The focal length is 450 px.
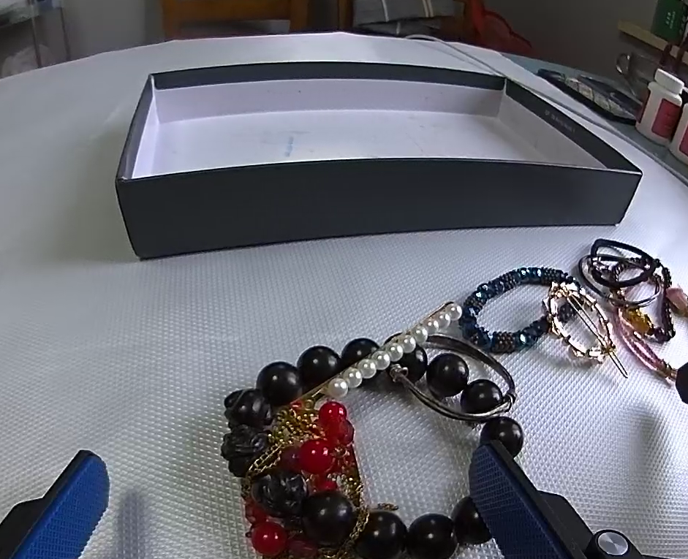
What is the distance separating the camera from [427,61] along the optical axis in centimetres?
52.3

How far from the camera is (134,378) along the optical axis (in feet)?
0.465

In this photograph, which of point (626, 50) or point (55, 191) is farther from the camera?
point (626, 50)

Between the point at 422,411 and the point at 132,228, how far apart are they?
13.6cm

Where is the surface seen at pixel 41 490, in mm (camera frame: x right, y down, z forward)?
(-93, 64, 104)

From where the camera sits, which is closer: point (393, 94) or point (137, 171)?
point (137, 171)

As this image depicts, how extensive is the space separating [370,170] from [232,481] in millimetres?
134

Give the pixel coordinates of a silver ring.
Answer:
(466, 374)

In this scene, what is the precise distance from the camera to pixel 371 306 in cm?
18.0

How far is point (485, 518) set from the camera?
9.6 cm

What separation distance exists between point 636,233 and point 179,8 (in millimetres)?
1242

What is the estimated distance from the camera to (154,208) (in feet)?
0.561

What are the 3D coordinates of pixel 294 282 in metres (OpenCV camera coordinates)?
(-0.021, 0.001, 0.187)

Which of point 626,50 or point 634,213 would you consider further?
point 626,50

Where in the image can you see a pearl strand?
(397, 348)

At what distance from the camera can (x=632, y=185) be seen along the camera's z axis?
9.52 inches

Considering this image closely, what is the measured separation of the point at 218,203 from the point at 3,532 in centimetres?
14.6

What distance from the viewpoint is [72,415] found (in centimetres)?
12.7

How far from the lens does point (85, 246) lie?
193 mm
